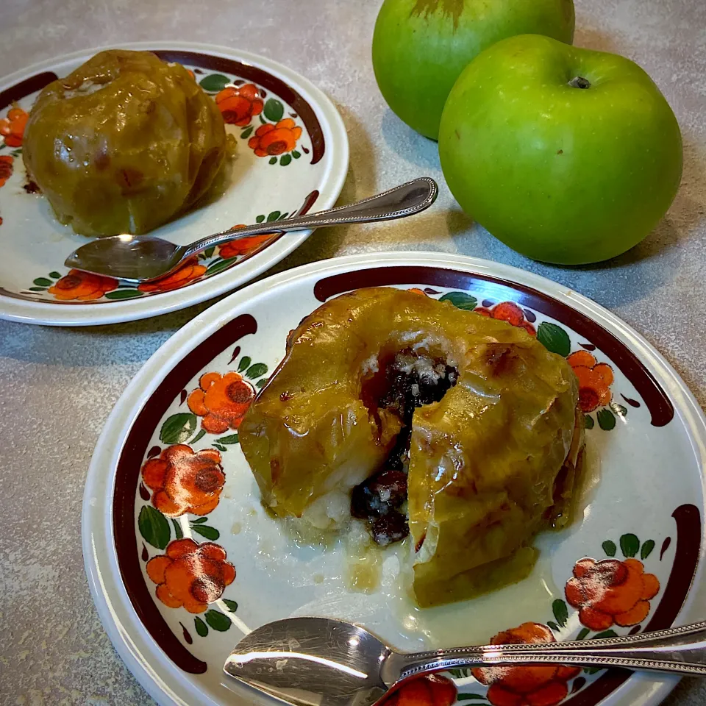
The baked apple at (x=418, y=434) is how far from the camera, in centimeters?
28.2 centimeters
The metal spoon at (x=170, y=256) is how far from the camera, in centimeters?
39.4 centimeters
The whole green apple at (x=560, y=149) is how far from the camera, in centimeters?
33.9 centimeters
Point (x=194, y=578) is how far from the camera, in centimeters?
29.5 centimeters
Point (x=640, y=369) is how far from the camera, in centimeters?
32.1 centimeters
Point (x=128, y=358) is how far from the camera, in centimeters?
36.9 centimeters
